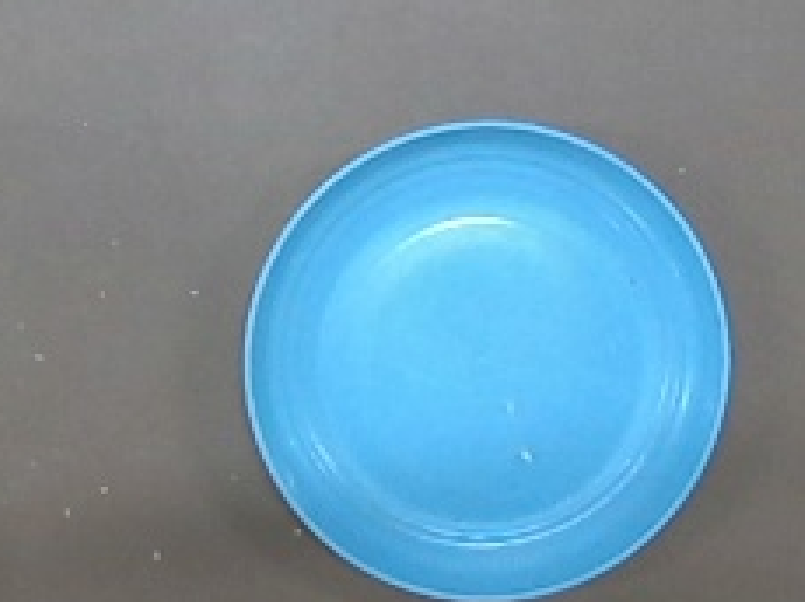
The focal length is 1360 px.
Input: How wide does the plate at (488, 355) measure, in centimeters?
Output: About 19.8 cm.
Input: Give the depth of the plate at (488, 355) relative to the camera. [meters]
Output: About 0.570 m.
